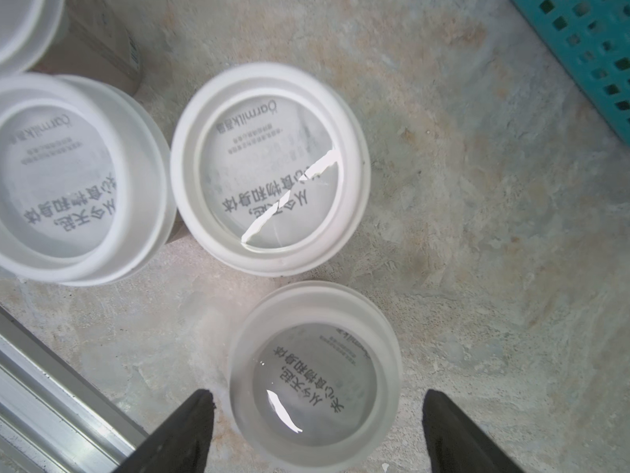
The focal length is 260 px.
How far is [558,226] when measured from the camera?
0.171 metres

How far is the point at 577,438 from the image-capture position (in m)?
0.183

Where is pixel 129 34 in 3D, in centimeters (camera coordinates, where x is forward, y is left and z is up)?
(15.9, 10.6, 10.8)

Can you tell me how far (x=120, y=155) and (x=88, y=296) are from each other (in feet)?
0.448

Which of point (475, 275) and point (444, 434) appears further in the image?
point (475, 275)

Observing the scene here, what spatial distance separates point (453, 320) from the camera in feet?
0.580

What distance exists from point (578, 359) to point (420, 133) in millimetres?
182

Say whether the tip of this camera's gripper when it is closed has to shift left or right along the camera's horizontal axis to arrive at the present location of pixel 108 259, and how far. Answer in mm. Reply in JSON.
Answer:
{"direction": "left", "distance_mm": 76}

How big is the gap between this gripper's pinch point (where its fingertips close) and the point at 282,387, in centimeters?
2.0

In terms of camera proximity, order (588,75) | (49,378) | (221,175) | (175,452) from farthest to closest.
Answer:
(49,378) → (588,75) → (221,175) → (175,452)

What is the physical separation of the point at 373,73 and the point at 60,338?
26.2cm

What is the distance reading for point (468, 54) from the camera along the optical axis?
0.163 m

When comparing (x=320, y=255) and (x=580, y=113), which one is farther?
(x=580, y=113)

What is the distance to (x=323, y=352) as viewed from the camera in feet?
0.343

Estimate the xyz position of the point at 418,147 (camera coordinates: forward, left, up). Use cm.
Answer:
(16.9, -6.5, 5.2)

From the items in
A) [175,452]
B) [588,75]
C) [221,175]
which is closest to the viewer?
[175,452]

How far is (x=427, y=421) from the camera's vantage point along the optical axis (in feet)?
0.290

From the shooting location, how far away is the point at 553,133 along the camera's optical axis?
166 millimetres

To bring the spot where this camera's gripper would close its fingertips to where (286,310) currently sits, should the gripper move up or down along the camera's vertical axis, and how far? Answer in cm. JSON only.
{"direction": "up", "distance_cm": 2.8}

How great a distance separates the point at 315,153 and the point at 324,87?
2.0cm

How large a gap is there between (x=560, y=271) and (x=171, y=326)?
0.263 m

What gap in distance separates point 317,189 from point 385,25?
0.128m

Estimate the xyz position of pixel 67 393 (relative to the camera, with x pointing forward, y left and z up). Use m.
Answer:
(0.181, 0.172, -0.102)

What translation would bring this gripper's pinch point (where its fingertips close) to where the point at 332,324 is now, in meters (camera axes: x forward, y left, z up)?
(0.007, -0.005, 0.023)

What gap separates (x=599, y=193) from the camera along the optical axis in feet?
0.553

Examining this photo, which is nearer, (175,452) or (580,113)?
(175,452)

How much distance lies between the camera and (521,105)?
16.5cm
